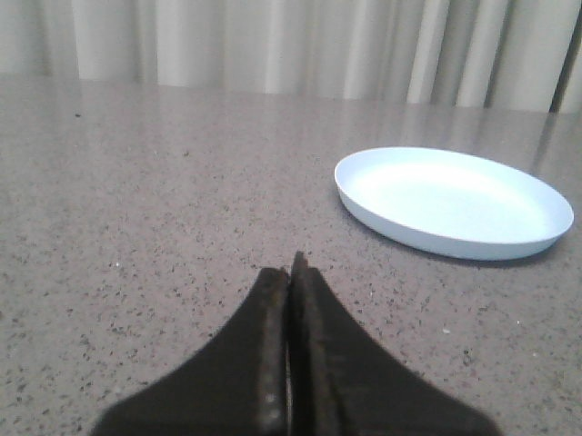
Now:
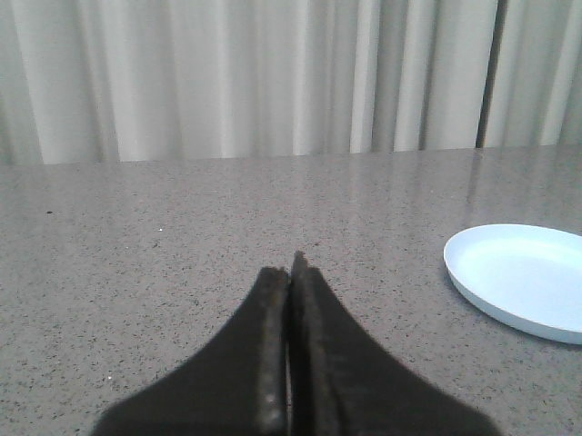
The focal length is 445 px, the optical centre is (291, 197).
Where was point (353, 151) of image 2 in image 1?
[410, 100]
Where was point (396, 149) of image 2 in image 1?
[459, 104]
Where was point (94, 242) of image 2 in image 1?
[119, 146]
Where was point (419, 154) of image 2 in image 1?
[485, 112]
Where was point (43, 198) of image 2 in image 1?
[73, 105]
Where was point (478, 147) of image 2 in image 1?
[553, 112]
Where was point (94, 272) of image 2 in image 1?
[114, 171]
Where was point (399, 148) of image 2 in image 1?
[463, 103]
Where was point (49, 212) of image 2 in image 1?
[77, 116]
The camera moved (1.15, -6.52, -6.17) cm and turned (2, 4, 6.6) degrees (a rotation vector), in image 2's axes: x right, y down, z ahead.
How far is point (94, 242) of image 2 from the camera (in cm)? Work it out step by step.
Match in image 1: (119, 146)
Lens distortion: small
With the camera's turn undone = (119, 146) rotated by (-2, -4, -6.6) degrees = (79, 183)
Disparity in y = 183 − 242 = -59 px
Pixels from centre = 183 − 197 = -14 px
Depth = (focal length × move down − pixels from centre × move ahead) ÷ disparity = (445 × (-6.52) − (-14) × (-6.17)) ÷ (-59) = (-2901.4 − 86.38) ÷ (-59) = -2987.78 ÷ (-59) = 50.6 cm
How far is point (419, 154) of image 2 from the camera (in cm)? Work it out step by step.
Match in image 1: (485, 112)
Lens distortion: small
With the camera's turn undone = (485, 112) rotated by (-2, -4, -6.6) degrees = (438, 111)
Disparity in y = 111 − 154 = -43 px
Pixels from centre = 111 − 197 = -86 px
Depth = (focal length × move down − pixels from centre × move ahead) ÷ disparity = (445 × (-6.52) − (-86) × (-6.17)) ÷ (-43) = (-2901.4 − 530.62) ÷ (-43) = -3432.02 ÷ (-43) = 79.8 cm
